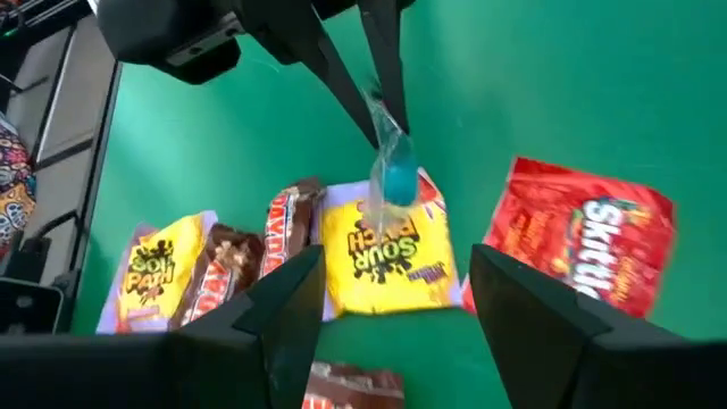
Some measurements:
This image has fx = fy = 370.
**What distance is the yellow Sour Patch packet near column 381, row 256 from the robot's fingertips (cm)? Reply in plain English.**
Distance from the claw tips to the yellow Sour Patch packet near column 381, row 256 is estimated at 8.9 cm.

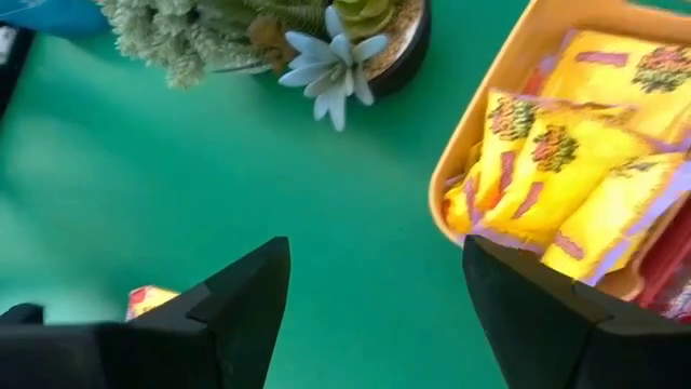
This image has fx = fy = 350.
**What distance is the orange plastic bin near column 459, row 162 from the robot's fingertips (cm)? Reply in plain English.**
Distance from the claw tips to the orange plastic bin near column 459, row 162 is estimated at 10.9 cm.

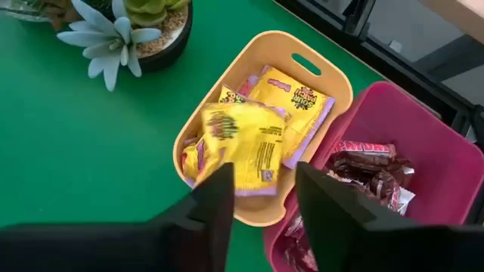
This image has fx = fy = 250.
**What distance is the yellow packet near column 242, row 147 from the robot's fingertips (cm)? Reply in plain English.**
Distance from the claw tips to the yellow packet near column 242, row 147 is estimated at 8.9 cm.

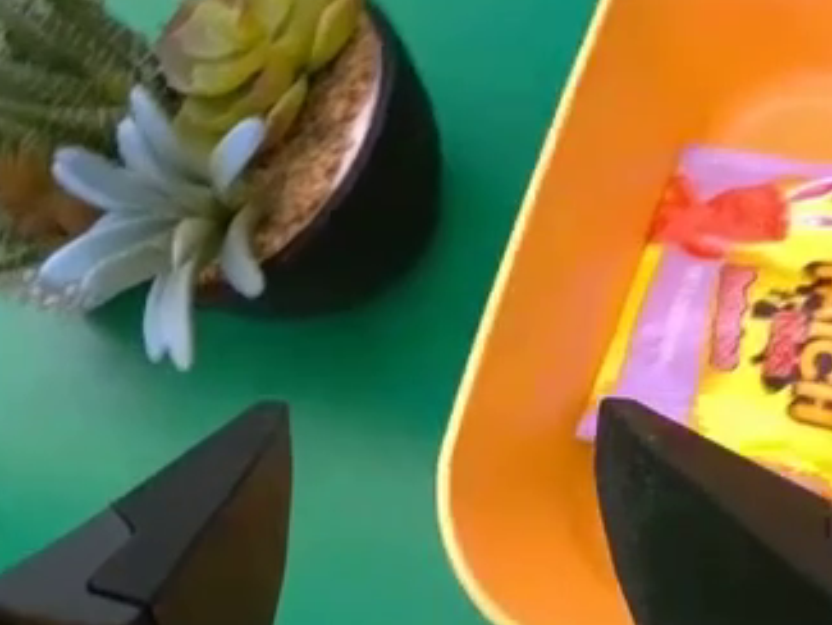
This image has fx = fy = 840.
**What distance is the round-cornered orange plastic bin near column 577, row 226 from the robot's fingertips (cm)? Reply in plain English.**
Distance from the claw tips to the round-cornered orange plastic bin near column 577, row 226 is estimated at 8.7 cm.

